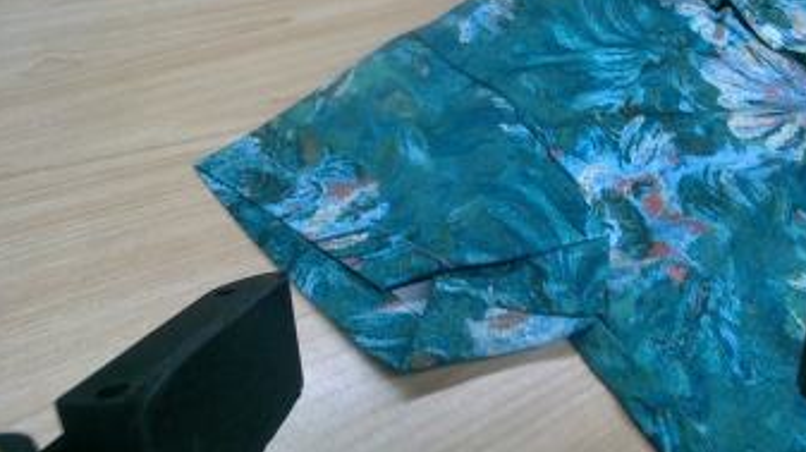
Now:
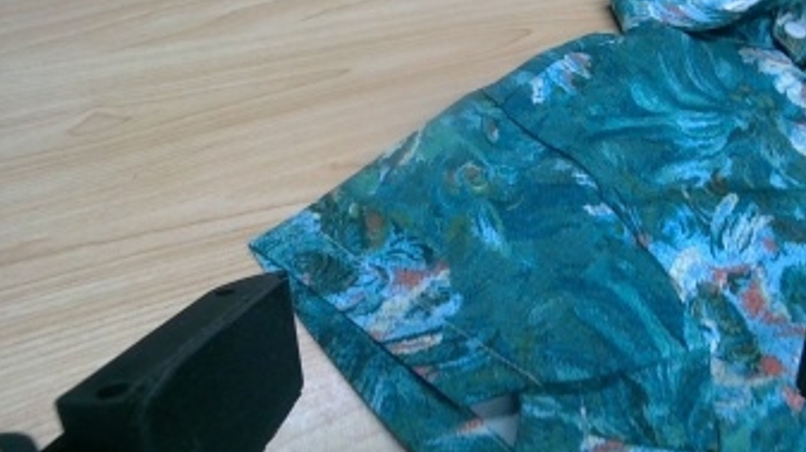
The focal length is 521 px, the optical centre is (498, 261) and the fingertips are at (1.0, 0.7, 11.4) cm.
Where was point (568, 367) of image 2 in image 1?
[477, 252]
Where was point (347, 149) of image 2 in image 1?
[288, 86]
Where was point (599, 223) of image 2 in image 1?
[513, 138]
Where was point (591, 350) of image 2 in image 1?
[500, 239]
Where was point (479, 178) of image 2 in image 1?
[407, 105]
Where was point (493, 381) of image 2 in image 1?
[410, 265]
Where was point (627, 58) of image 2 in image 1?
[549, 1]
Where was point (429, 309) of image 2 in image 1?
[358, 214]
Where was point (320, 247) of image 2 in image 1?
[260, 166]
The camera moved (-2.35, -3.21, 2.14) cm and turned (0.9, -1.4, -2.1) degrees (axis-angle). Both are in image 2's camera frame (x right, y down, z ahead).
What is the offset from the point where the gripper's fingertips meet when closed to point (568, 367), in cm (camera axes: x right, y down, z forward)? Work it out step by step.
Same point in image 1: (477, 252)
Lens distortion: small
With the camera's turn undone = (477, 252) rotated by (-0.9, 1.4, 2.1) degrees = (490, 260)
Disparity in y = 260 - 367 = -107 px
Pixels from centre = 260 - 261 = -1 px
Depth = (focal length * move down - pixels from centre * move ahead) / disparity = (521 * (-3.21) - (-1) * 2.14) / (-107) = (-1672.41 - (-2.14)) / (-107) = -1670.27 / (-107) = 15.6 cm
Right of the camera = (x - centre x) * depth / focal length = (568 - 498) * 15.6 / 521 = 2.1 cm
Down from the camera = (y - centre y) * depth / focal length = (367 - 261) * 15.6 / 521 = 3.2 cm
From the fingertips = (right, down, depth) - fingertips = (2.1, 3.2, 15.6) - (1.0, 0.7, 11.4) = (1.1, 2.5, 4.2) cm
If I closed now, would that point be between the fingertips? no
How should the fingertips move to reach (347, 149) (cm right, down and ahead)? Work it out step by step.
Same point in image 1: (288, 86)
Lens distortion: small
With the camera's turn undone = (288, 86) rotated by (-0.9, 1.4, 2.1) degrees = (310, 89)
Disparity in y = 89 - 149 = -60 px
Pixels from centre = 89 - 261 = -172 px
Depth = (focal length * move down - pixels from centre * move ahead) / disparity = (521 * (-3.21) - (-172) * 2.14) / (-60) = (-1672.41 - (-368.08)) / (-60) = -1304.33 / (-60) = 21.7 cm
Right of the camera = (x - centre x) * depth / focal length = (347 - 498) * 21.7 / 521 = -6.3 cm
Down from the camera = (y - centre y) * depth / focal length = (149 - 261) * 21.7 / 521 = -4.7 cm
From the fingertips = (right, down, depth) - fingertips = (-6.3, -4.7, 21.7) - (1.0, 0.7, 11.4) = (-7.3, -5.4, 10.3) cm
If I closed now, would that point be between the fingertips? no
